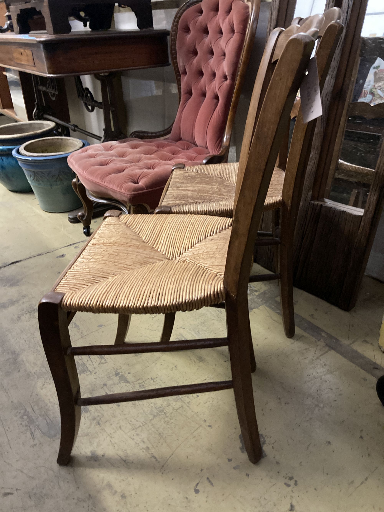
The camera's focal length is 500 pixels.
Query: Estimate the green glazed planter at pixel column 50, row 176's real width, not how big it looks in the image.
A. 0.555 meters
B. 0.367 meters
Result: B
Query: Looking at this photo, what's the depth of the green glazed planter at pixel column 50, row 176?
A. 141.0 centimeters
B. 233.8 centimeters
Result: B
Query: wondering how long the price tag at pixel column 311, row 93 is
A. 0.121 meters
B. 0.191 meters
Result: A
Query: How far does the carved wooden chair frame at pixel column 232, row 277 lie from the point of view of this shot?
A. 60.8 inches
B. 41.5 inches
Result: B
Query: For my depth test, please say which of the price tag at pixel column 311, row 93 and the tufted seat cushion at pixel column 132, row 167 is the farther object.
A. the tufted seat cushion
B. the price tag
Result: A
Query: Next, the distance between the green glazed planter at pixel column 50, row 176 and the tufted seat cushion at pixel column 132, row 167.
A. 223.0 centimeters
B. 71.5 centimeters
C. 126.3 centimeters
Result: B
